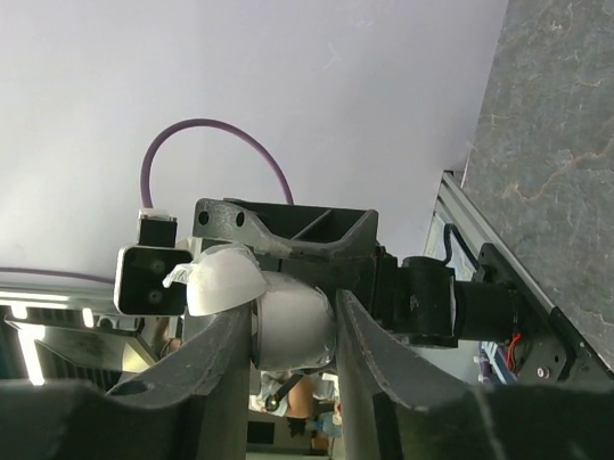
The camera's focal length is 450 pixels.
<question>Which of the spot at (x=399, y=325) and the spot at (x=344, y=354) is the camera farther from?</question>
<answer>The spot at (x=399, y=325).</answer>
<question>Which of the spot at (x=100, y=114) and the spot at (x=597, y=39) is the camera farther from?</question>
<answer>The spot at (x=100, y=114).</answer>
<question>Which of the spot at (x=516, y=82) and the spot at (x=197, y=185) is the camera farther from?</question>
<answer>The spot at (x=197, y=185).</answer>
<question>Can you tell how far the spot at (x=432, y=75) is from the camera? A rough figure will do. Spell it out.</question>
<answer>Sixty-six centimetres.</answer>
